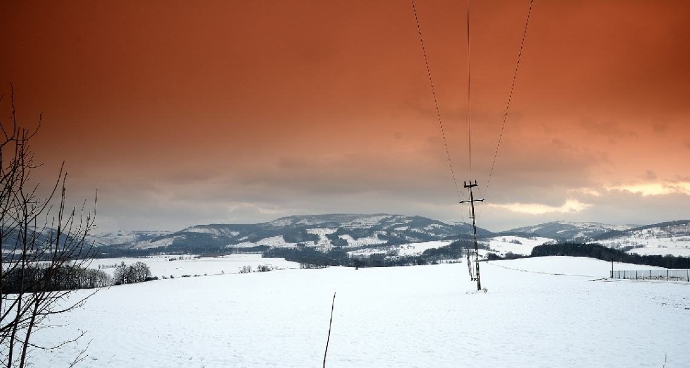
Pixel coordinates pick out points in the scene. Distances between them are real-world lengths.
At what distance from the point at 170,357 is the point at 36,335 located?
1673cm

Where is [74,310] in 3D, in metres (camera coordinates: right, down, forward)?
(-30.71, 14.41, 40.09)

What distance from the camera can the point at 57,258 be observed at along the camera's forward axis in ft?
14.9

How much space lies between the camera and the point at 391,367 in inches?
600

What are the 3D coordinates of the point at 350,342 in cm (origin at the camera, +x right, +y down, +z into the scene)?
(29, 891, 1986)

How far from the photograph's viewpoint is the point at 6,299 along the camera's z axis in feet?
13.7

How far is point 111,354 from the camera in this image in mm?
19000

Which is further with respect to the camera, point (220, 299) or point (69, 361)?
point (220, 299)

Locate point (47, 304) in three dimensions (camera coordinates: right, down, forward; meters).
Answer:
(-3.81, 1.54, 4.52)

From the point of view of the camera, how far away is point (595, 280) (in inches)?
1973

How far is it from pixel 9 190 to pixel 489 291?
43.8m

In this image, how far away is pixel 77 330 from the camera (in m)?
27.1

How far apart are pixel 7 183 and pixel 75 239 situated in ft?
4.83

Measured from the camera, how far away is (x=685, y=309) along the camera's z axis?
77.7ft

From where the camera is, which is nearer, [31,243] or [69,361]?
[31,243]

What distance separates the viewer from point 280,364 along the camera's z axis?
16375mm

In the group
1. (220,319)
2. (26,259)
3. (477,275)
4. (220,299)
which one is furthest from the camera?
(220,299)

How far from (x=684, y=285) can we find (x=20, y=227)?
55.3 m

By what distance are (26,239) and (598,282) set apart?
56327 mm

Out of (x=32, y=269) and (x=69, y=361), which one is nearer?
(x=32, y=269)

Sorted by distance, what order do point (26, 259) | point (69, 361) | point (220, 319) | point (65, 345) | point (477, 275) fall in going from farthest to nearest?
1. point (477, 275)
2. point (220, 319)
3. point (65, 345)
4. point (69, 361)
5. point (26, 259)

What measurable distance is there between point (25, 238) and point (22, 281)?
545 mm

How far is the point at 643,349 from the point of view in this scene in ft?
50.6
